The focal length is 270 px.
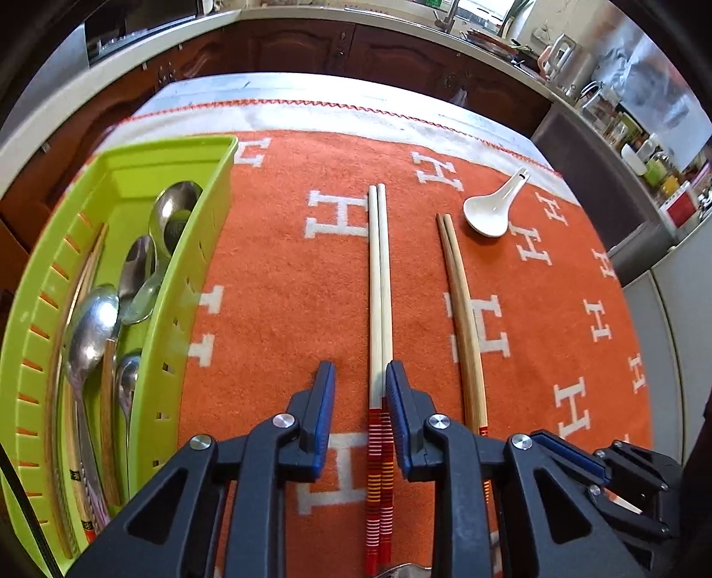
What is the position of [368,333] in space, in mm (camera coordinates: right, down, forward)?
(7, 16, 143)

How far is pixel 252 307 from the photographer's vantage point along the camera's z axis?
0.135m

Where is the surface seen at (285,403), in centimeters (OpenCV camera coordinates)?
(-3.2, 4.7, 11.8)

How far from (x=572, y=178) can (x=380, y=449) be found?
3.131 ft

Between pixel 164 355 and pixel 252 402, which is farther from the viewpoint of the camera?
pixel 252 402

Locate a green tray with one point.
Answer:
(134, 165)

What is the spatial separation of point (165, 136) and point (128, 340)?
210mm

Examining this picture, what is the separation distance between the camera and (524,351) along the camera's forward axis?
0.158 m

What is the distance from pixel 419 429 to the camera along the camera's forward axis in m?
0.076

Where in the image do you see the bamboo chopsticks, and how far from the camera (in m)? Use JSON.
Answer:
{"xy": [463, 311], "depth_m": 0.156}

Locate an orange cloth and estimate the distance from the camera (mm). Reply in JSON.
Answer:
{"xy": [276, 276], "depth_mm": 146}

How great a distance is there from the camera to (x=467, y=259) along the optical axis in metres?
0.181

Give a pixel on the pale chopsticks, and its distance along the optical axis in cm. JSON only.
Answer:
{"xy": [384, 285], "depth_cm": 15.2}

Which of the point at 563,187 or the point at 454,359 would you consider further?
the point at 563,187

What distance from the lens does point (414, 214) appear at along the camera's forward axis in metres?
0.190

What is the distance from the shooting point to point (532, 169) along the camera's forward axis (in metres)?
0.300

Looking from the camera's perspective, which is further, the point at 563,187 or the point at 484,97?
the point at 484,97

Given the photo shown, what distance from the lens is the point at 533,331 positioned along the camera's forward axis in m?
0.167

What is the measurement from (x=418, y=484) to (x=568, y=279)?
9.05 inches

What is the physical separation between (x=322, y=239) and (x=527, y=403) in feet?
0.552

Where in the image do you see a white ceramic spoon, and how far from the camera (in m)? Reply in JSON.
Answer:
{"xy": [487, 214], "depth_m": 0.202}

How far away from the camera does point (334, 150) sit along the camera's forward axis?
20.6cm
